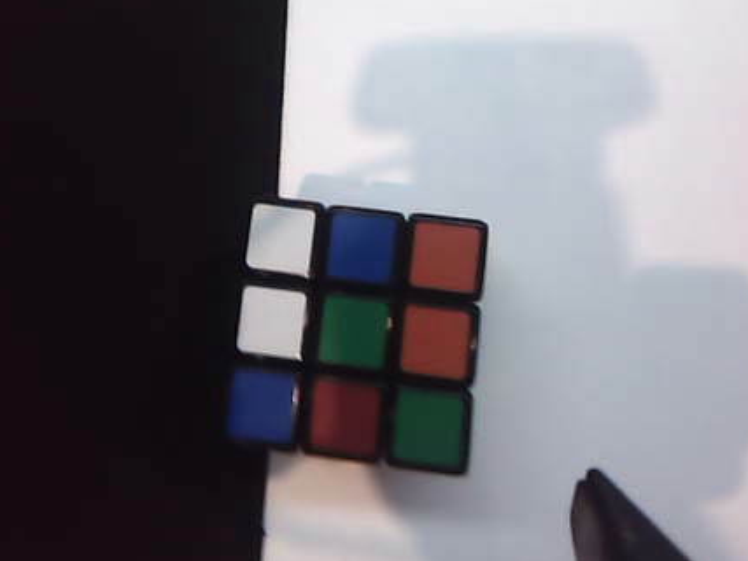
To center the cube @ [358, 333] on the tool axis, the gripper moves 0.8 centimetres to the right and 4.1 centimetres down.
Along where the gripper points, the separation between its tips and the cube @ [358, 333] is 7.5 centimetres.
